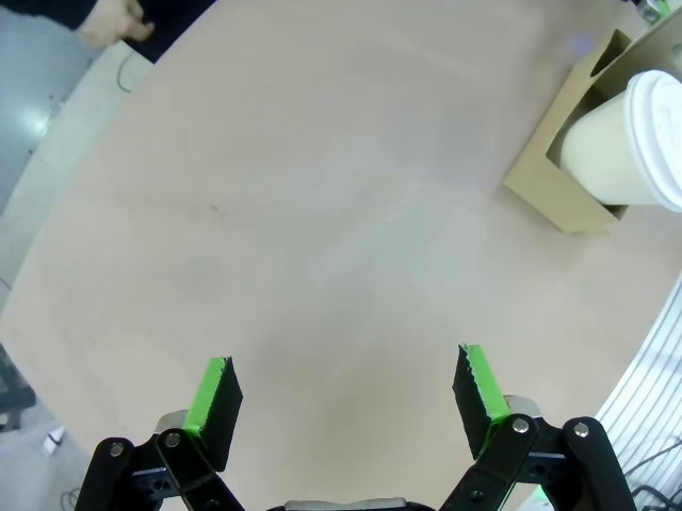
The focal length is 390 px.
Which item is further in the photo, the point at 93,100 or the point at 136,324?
the point at 93,100

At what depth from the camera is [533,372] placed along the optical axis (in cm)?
32.8

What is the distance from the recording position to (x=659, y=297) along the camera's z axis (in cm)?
32.3

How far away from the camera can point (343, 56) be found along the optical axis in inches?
13.72

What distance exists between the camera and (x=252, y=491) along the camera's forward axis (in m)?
0.34

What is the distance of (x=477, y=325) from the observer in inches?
13.09

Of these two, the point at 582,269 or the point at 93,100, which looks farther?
the point at 93,100

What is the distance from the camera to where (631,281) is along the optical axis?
326mm

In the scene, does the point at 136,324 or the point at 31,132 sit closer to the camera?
the point at 136,324

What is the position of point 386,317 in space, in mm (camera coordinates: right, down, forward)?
(40, 50, 337)

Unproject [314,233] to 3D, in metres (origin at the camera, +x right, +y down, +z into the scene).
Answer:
(-0.023, -0.024, 0.343)

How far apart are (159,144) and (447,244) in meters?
0.30

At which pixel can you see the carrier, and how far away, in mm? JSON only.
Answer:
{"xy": [554, 185], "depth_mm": 268}

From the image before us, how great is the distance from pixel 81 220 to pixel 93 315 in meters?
0.10

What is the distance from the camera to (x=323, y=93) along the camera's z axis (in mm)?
348

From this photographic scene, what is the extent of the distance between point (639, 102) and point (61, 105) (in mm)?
1931

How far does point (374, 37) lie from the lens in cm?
34.8

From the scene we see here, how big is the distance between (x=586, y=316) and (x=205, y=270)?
374 mm
